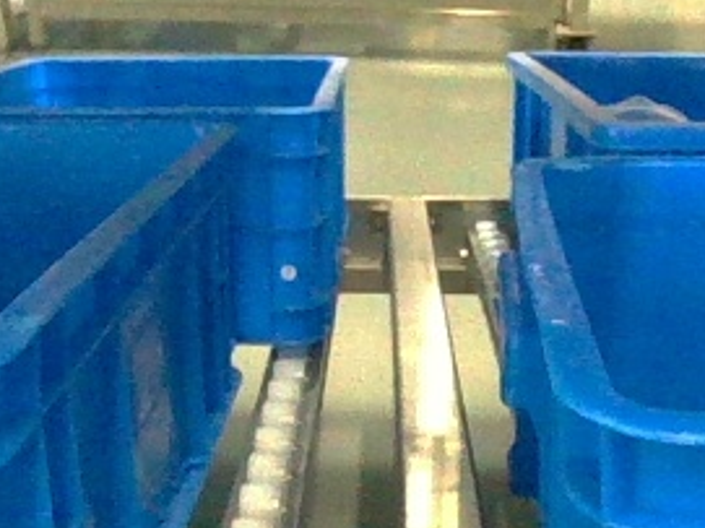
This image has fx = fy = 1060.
1. Point to a metal rail, then give the depth in millimeters. (Use None if it's out of view.)
column 422, row 524, 475 millimetres
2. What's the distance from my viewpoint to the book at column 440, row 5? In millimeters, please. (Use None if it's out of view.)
None
3. Is the spot at pixel column 321, row 113 or is the spot at pixel column 625, row 425 the farther one from the camera?
spot at pixel column 321, row 113
